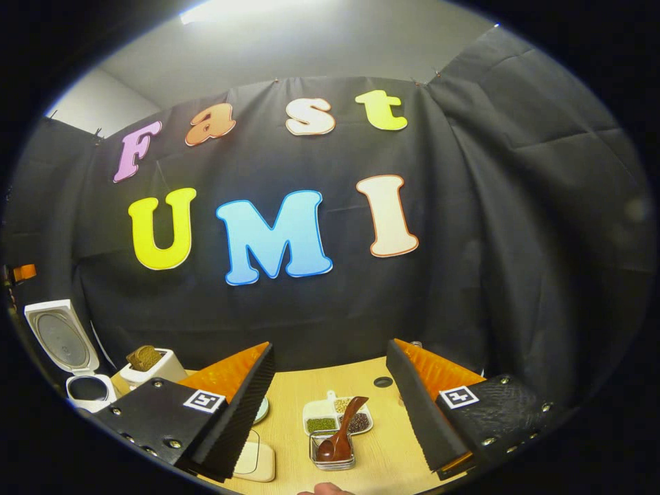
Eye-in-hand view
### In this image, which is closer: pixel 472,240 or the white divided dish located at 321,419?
The white divided dish located at 321,419, by the look of it.

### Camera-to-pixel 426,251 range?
698mm.

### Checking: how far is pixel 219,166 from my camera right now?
Depth: 644mm.

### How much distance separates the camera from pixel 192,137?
Roughly 603mm.

